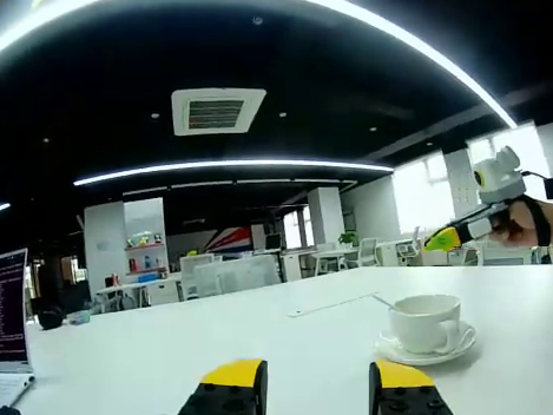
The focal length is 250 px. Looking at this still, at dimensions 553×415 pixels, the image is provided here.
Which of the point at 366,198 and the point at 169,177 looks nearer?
the point at 169,177

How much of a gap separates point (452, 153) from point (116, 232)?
728.7 cm

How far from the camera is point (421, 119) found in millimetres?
3244

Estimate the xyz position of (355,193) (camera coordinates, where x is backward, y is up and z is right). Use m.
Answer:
(-6.532, 0.401, 2.124)

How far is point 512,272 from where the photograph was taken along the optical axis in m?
0.480

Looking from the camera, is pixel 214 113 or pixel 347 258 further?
pixel 347 258

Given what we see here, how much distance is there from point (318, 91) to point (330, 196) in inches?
145.71

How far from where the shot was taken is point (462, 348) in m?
0.197

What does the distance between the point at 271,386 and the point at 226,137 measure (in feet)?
11.440

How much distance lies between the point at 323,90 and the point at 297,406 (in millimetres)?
2916

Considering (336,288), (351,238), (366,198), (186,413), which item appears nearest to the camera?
(186,413)

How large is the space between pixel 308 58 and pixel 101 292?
3668mm

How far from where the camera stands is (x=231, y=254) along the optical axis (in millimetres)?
5474

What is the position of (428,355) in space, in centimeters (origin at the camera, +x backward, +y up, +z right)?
(-22.1, -17.6, 18.3)

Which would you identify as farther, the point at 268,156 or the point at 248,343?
the point at 268,156

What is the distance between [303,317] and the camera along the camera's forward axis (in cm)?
55.1

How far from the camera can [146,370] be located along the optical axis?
31.9cm

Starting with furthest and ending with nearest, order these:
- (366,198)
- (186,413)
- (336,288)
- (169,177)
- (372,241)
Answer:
(366,198) → (169,177) → (372,241) → (336,288) → (186,413)

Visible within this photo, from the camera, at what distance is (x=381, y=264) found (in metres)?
4.052

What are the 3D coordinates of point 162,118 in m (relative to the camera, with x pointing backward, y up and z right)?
(-2.612, 1.093, -1.368)

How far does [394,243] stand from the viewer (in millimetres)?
4246

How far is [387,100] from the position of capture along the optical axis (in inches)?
110.77

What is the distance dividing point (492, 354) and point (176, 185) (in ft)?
17.914
